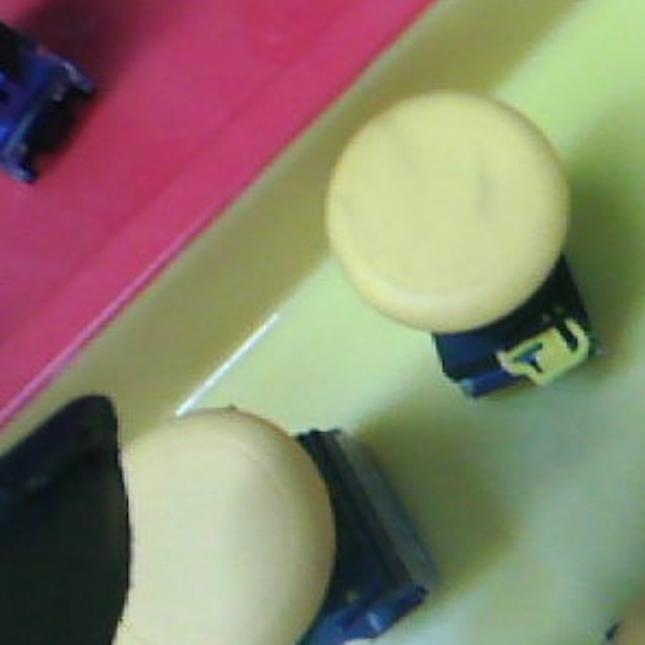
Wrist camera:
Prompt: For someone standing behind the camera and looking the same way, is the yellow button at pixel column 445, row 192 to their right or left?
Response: right

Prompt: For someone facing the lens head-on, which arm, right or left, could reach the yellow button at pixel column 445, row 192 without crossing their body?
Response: left

